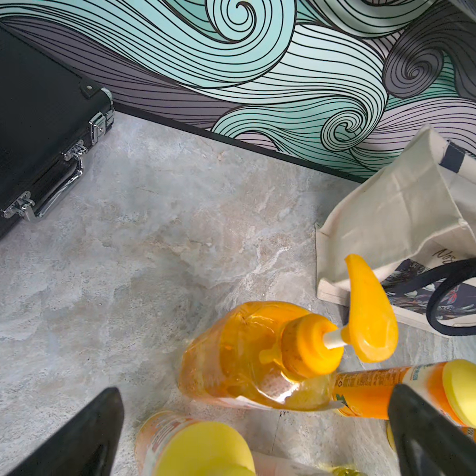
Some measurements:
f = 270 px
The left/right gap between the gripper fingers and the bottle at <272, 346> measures 1 centimetre to the right.
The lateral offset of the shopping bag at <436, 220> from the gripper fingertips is 20 centimetres to the right.
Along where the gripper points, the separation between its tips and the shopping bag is 21 centimetres.
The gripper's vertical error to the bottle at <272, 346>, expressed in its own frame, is 5 centimetres down.
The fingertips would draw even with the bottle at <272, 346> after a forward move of 7 centimetres.
